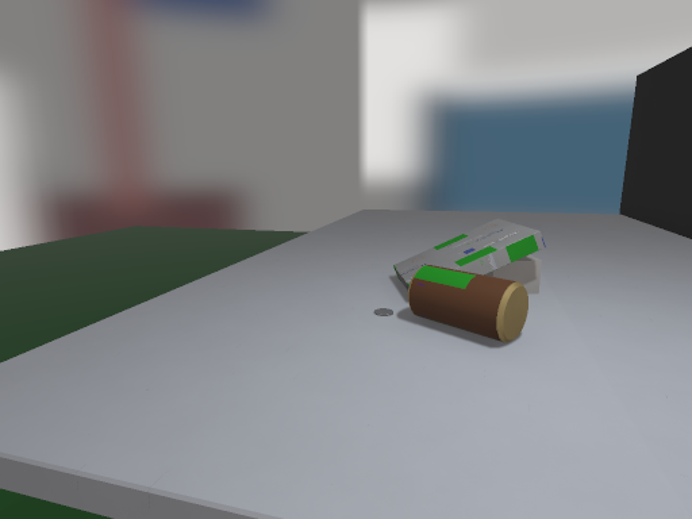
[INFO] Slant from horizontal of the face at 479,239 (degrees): 23°
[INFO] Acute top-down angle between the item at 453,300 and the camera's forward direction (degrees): 43°
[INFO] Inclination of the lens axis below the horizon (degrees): 13°
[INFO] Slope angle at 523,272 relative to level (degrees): 90°
